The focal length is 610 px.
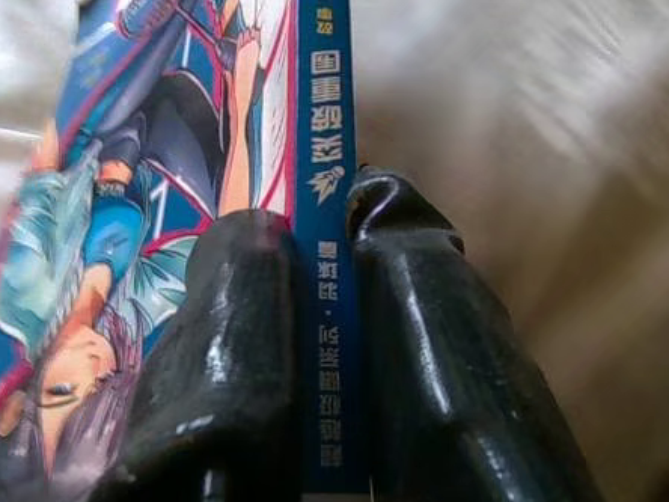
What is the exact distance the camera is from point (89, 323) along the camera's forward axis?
0.177 m

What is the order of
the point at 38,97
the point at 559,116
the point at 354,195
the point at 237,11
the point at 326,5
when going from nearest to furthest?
the point at 354,195, the point at 326,5, the point at 237,11, the point at 559,116, the point at 38,97

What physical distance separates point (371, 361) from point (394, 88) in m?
0.165

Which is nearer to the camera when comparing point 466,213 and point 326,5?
point 326,5

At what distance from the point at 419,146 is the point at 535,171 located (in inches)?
1.46

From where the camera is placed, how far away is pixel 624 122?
0.199m

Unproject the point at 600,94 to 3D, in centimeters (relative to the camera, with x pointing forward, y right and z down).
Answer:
(20.6, 8.9, -5.3)

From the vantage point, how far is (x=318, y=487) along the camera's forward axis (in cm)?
7.3

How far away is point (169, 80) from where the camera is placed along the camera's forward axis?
20.2 centimetres

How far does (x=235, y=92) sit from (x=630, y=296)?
12.5 centimetres

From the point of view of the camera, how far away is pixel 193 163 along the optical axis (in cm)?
17.0

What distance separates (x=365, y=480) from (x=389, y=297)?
0.023 meters

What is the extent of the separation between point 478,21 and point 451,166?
3.12 inches

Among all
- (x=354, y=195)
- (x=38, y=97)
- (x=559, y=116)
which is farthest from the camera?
(x=38, y=97)

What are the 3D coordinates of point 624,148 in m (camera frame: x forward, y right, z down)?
(0.195, 0.091, -0.032)

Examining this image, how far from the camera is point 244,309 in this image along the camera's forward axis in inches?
2.55

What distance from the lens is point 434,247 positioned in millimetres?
76

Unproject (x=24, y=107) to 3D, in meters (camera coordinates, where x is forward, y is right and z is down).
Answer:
(0.251, -0.134, -0.062)

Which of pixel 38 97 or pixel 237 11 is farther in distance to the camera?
pixel 38 97

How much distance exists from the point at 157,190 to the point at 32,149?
0.086 metres

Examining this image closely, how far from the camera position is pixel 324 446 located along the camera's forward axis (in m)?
0.074

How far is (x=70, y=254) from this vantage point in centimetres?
19.9
